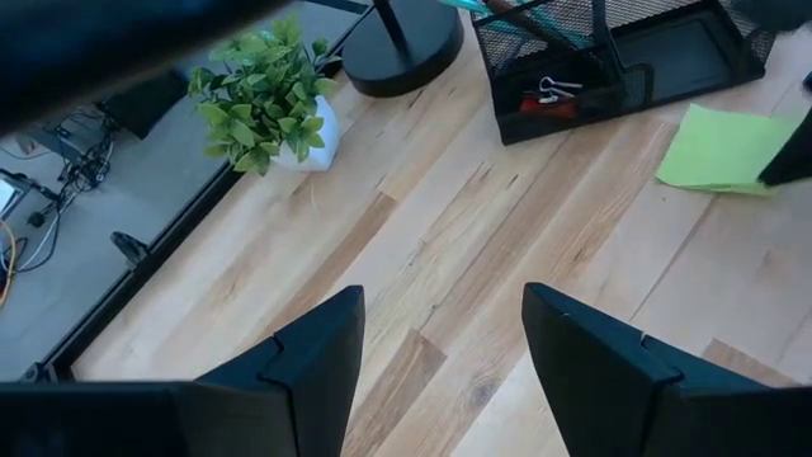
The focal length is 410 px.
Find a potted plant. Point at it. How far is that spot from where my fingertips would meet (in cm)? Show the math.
Where the fingertips would meet: at (447, 304), depth ≈ 11.0 cm
Potted plant: at (263, 107), depth ≈ 38.8 cm
Ahead = object depth − fingertip depth = 38.8 − 11.0 = 27.8 cm
Right of the fingertips ≈ -14.8 cm
Down from the fingertips ≈ -13.8 cm
Straight-line distance = √(ahead² + right² + down²) = √(27.8² + (-14.8)² + (-13.8)²) = 34.4 cm
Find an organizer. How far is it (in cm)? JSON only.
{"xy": [652, 52], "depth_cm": 37.0}
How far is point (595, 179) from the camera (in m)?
0.339
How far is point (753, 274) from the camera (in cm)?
26.6
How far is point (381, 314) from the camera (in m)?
0.356
